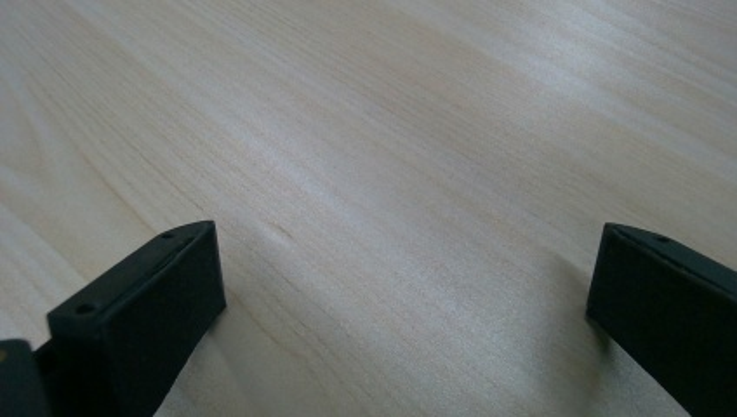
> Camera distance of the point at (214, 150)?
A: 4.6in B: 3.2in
A
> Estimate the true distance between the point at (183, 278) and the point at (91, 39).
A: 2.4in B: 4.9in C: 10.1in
B
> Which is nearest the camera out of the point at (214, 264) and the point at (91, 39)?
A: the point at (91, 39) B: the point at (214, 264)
B
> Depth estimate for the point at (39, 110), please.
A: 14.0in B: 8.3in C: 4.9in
C
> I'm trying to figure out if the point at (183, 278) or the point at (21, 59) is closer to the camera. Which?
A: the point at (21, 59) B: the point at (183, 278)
B
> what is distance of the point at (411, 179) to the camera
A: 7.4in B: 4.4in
B
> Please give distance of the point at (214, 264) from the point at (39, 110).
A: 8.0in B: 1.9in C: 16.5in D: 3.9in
D
